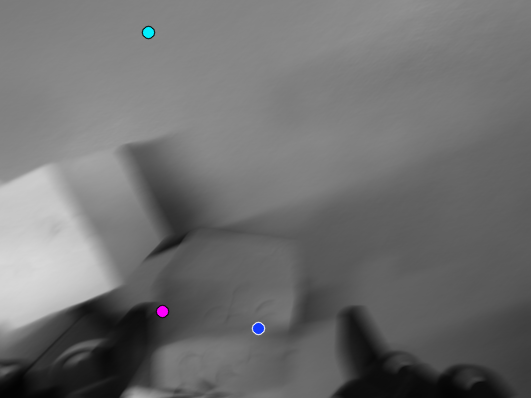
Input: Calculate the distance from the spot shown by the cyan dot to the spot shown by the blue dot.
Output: 15.6cm
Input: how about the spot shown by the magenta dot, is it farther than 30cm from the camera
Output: no
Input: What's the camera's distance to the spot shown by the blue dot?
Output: 13.8cm
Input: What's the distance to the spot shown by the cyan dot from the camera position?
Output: 16.5cm
